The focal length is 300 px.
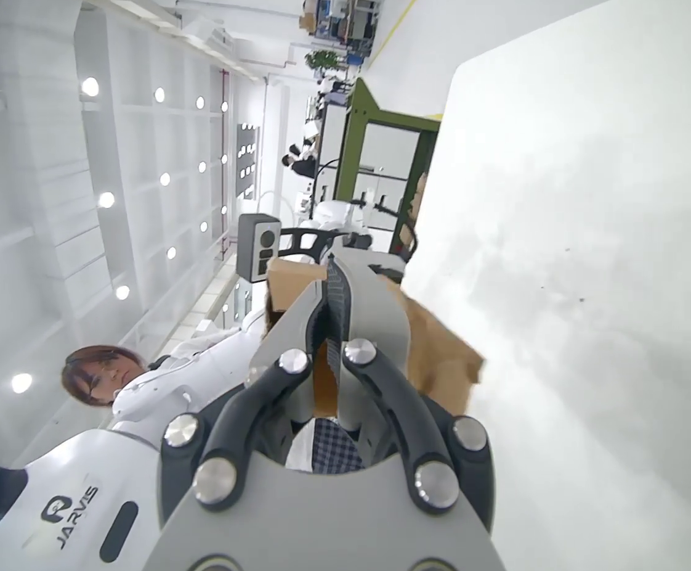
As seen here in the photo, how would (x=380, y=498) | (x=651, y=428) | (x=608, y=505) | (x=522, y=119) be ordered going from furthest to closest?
(x=522, y=119), (x=608, y=505), (x=651, y=428), (x=380, y=498)

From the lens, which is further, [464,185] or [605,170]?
[464,185]

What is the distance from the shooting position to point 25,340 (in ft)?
10.57

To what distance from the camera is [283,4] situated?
3.34 meters

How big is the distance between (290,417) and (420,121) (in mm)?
880

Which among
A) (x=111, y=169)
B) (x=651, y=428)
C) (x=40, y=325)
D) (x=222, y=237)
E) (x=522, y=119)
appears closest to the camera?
(x=651, y=428)

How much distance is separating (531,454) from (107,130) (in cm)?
517.3

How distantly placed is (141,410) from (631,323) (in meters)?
0.69

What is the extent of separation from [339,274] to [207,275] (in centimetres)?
694.6

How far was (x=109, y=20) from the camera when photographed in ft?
10.24

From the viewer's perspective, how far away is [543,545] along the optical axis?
25.8cm

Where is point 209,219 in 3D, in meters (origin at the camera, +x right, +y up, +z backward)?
(-3.033, 1.490, -6.394)

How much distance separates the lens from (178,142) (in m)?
4.91

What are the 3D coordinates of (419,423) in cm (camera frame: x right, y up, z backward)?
(1.7, -3.2, -6.9)

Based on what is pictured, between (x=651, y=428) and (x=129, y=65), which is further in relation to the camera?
(x=129, y=65)

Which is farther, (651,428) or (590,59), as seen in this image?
(590,59)

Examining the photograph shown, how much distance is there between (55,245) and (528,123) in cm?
472.3

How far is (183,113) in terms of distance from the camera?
190.69 inches

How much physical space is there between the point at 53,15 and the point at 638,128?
16.320ft

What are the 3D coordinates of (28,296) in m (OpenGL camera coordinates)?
(-3.805, -0.137, -3.235)

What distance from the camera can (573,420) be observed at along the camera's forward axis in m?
0.25

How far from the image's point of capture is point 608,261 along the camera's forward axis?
0.23m

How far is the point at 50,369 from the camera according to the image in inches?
138.05
